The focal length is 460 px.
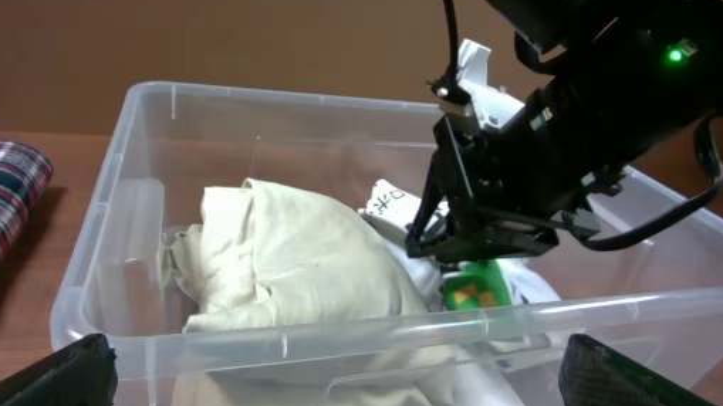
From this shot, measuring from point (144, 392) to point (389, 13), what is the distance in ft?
1.737

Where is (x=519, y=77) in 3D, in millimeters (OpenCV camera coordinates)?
(231, -185, 682)

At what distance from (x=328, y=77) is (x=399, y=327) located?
1.571ft

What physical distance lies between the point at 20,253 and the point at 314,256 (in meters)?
0.247

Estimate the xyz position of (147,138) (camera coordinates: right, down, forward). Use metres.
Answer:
(-0.159, -0.048, 0.334)

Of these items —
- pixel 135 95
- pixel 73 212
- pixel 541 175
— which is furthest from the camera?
pixel 73 212

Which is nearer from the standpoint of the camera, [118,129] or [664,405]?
[664,405]

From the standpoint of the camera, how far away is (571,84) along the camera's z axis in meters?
0.218

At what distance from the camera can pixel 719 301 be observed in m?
0.241

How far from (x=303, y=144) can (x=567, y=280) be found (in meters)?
0.272

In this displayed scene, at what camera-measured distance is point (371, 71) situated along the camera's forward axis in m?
0.613

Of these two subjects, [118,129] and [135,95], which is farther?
[135,95]

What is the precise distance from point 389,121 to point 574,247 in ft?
0.663

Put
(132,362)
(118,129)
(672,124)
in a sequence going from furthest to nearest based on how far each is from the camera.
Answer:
1. (118,129)
2. (672,124)
3. (132,362)

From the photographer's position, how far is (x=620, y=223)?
38.2 centimetres

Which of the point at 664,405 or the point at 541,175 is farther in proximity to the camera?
the point at 541,175

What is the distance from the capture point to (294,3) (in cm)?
53.6

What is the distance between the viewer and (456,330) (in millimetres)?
183

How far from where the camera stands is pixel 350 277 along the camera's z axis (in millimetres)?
266

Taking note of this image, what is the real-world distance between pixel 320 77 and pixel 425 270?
36.5cm

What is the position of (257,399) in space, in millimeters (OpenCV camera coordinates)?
(-42, 79, 184)

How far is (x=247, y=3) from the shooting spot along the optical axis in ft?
1.710

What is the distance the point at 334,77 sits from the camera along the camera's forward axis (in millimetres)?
603
